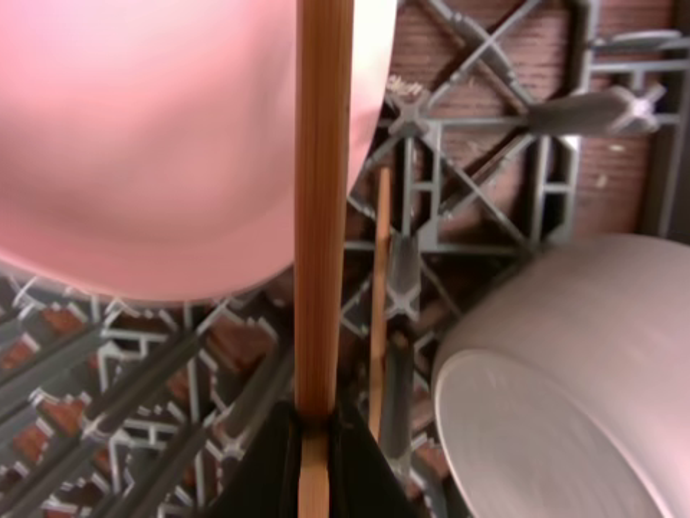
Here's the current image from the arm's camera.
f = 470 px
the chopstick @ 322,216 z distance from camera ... 2.8 inches
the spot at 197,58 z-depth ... 7.2 inches
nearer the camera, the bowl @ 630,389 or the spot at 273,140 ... The bowl @ 630,389
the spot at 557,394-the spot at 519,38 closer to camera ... The spot at 557,394
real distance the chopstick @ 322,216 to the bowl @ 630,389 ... 3.1 inches
